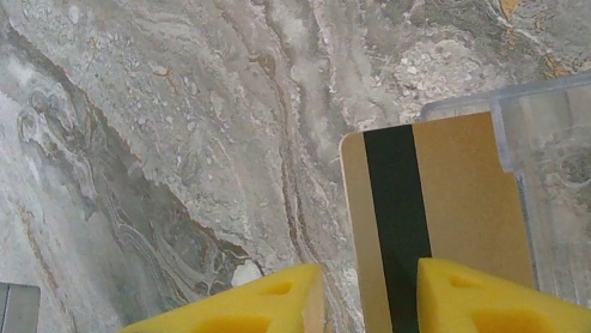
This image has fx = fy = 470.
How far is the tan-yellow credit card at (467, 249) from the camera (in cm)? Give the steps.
True size: about 3.4 cm
Opposite edges: (358, 267), (527, 240)
Apparent size = sqrt((527 - 358)^2 + (267 - 240)^2) = 171 px
Depth = focal length * true size / apparent size = 470 * 3.4 / 171 = 9.3 cm
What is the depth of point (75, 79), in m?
0.261
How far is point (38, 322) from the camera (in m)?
0.315
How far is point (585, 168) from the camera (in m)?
0.119
